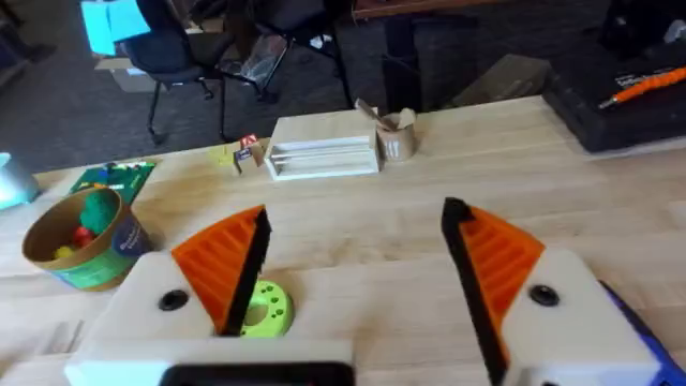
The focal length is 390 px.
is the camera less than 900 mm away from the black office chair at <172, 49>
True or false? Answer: false
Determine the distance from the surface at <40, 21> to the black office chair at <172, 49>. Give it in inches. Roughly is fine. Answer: 168 in
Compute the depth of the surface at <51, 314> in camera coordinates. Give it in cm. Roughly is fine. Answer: 57 cm
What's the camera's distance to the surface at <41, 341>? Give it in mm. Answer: 545 mm
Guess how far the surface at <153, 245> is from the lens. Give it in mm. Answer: 634 mm
